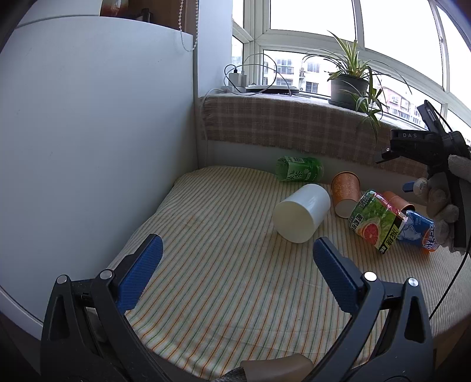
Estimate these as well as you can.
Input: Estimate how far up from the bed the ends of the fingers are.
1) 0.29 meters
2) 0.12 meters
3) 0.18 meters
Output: 2)
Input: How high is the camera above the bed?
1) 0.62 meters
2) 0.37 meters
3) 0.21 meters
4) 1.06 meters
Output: 3)
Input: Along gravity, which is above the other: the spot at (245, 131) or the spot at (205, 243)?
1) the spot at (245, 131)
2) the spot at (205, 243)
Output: 1)
